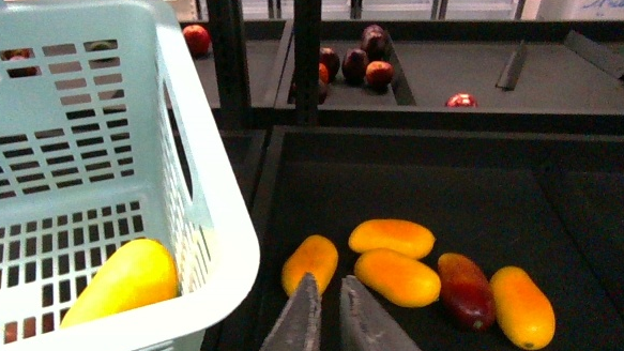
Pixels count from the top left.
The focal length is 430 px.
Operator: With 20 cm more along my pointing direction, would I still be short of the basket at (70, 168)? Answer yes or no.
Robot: yes
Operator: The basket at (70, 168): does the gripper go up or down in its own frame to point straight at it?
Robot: down
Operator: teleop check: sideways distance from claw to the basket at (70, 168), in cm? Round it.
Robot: left: 22 cm
